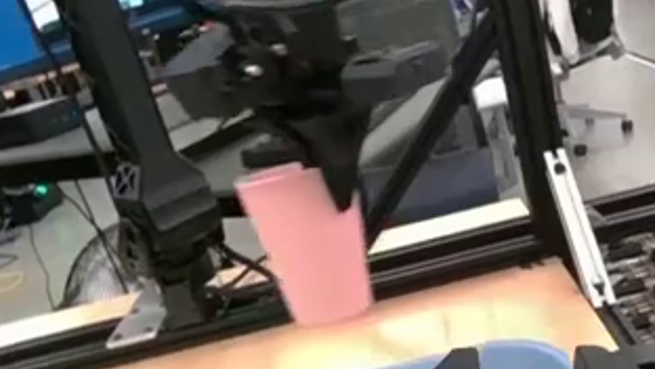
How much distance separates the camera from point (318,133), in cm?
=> 41.9 centimeters
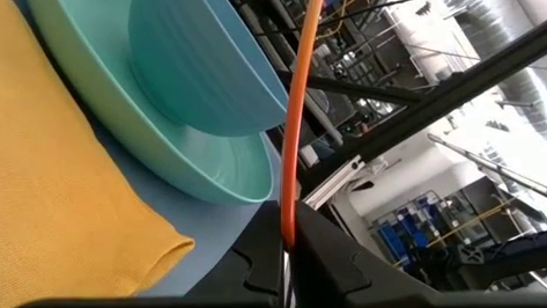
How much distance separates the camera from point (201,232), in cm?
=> 22.3 centimeters
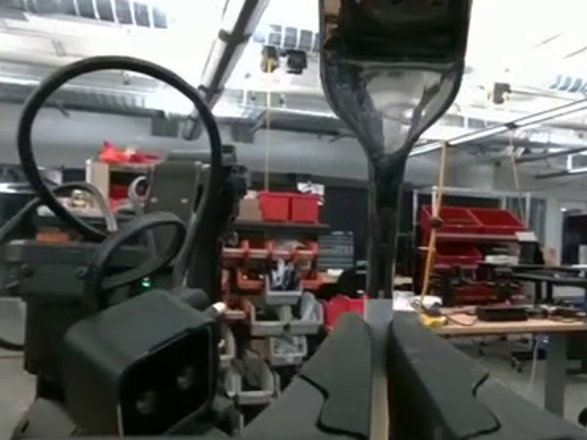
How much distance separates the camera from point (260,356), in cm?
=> 209.0 centimeters
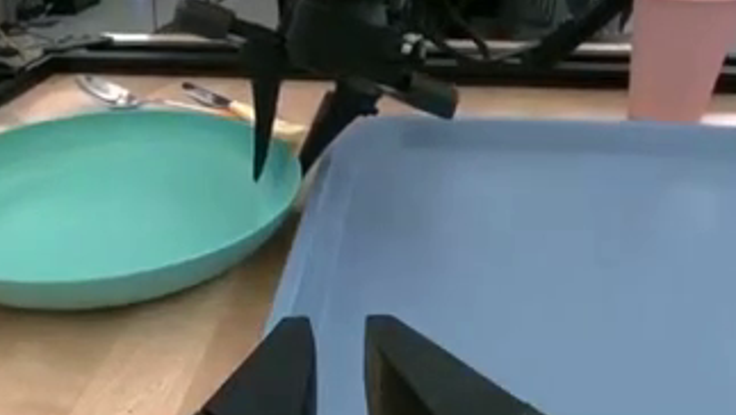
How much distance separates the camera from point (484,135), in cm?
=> 58.4 centimeters
